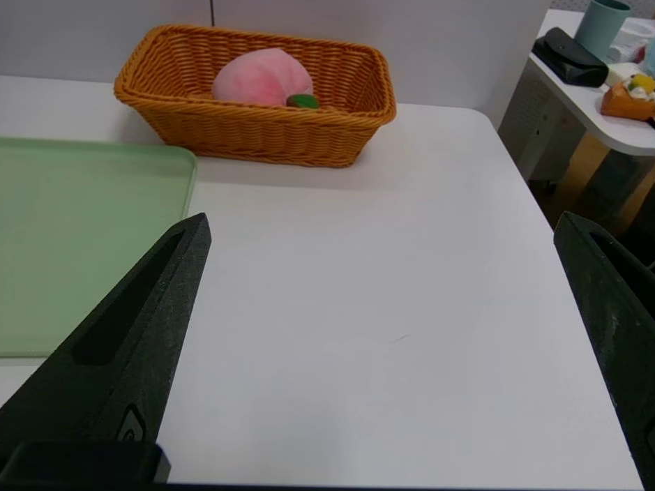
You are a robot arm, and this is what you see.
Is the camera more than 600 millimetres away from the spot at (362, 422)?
nope

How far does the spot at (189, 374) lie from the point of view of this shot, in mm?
341 millimetres from the camera.

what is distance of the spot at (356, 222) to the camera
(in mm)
Roughly 478 millimetres from the viewpoint.

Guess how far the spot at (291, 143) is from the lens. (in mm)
I'd say 503 millimetres.

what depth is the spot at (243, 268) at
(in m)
The camera is 0.419 metres from the spot at (243, 268).

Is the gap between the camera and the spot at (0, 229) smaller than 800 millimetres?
yep

